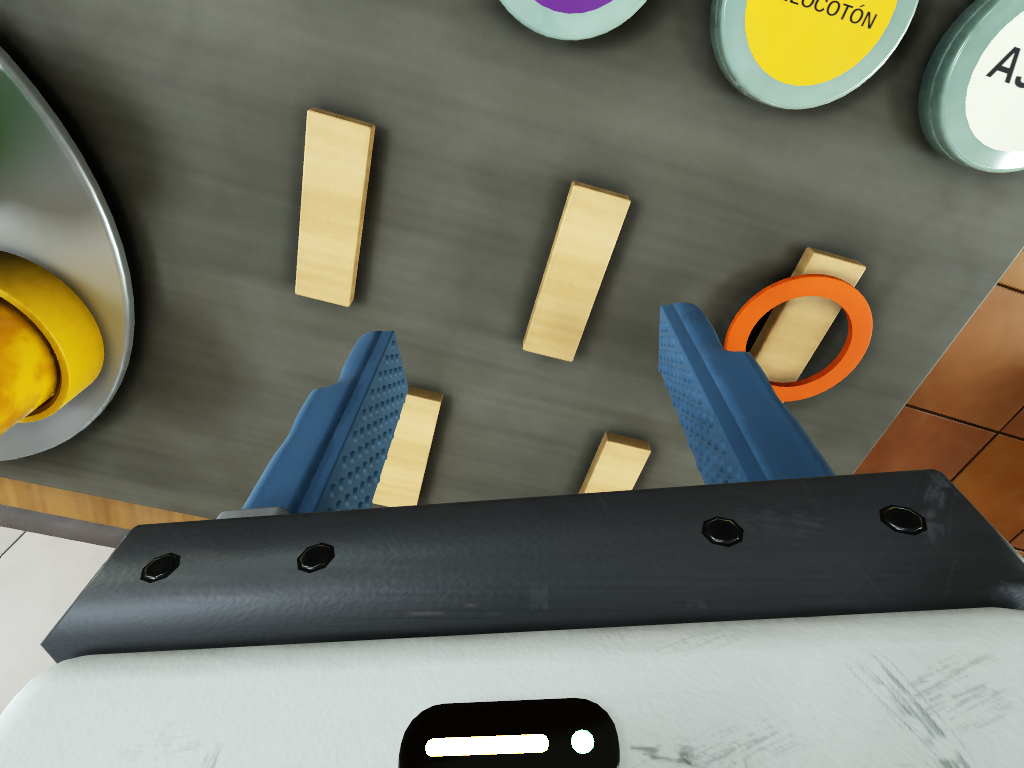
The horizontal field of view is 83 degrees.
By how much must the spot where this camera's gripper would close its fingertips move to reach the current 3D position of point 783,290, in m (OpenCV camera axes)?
(0.099, -0.026, 0.057)

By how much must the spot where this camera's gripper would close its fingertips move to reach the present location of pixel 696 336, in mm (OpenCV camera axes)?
(39, -1, -26)

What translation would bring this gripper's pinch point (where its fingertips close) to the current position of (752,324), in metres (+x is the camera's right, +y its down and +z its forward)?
(0.091, -0.014, 0.065)

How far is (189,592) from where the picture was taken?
0.231ft

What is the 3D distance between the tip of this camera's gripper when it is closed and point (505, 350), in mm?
88

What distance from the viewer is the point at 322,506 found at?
10.3cm

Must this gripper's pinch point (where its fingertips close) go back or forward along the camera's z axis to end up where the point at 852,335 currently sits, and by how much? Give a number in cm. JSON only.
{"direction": "forward", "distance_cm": 6.6}

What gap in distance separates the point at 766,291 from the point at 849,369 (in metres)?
0.054

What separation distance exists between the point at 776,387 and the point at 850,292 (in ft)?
0.153

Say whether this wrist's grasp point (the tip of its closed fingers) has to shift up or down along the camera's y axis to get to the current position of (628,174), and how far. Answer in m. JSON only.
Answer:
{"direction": "up", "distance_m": 0.067}

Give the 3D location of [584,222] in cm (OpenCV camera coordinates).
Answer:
(2.7, -6.0, 21.3)

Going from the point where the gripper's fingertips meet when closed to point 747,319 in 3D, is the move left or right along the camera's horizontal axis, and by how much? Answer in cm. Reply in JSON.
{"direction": "right", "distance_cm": 8.8}

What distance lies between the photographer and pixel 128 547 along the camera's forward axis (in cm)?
7.8

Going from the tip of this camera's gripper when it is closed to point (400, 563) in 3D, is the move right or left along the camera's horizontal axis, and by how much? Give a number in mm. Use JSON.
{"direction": "left", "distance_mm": 18}

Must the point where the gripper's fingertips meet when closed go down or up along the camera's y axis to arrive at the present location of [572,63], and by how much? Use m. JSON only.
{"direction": "up", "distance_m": 0.097}

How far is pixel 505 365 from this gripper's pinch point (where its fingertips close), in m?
0.092

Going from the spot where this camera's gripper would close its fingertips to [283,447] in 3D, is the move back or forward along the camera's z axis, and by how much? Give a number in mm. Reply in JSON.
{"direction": "back", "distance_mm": 46}

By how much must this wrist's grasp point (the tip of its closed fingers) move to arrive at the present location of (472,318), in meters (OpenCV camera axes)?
(-0.021, -0.018, 0.080)

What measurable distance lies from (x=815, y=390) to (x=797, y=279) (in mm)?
53

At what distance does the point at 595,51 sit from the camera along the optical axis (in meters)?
0.191
